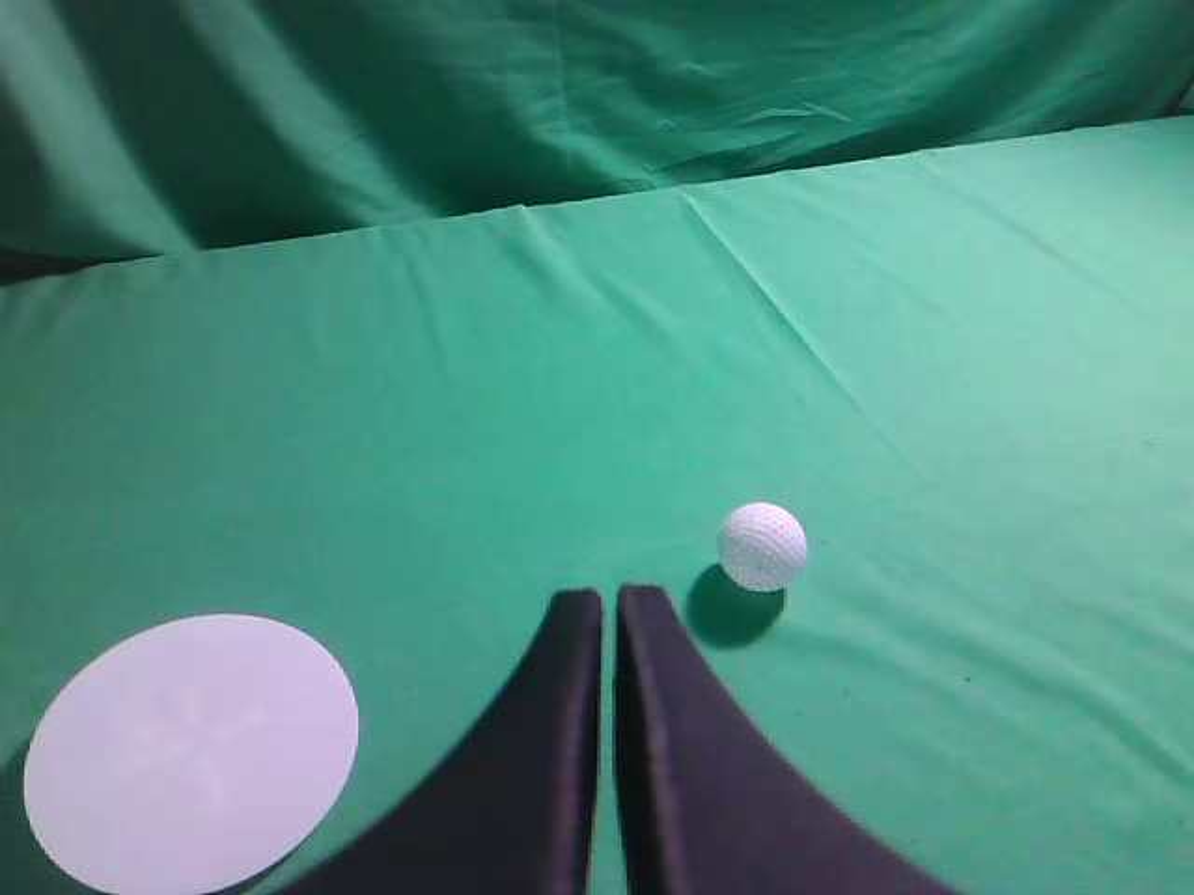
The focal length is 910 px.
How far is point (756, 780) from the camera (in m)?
0.076
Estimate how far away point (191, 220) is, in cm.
66.8
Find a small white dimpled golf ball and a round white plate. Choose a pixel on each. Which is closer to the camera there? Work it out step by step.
Small white dimpled golf ball: at (760, 541), depth ≈ 40.2 cm
Round white plate: at (196, 750), depth ≈ 35.7 cm
Compare the depths: 35.7 < 40.2
Closer: round white plate
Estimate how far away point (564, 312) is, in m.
0.604
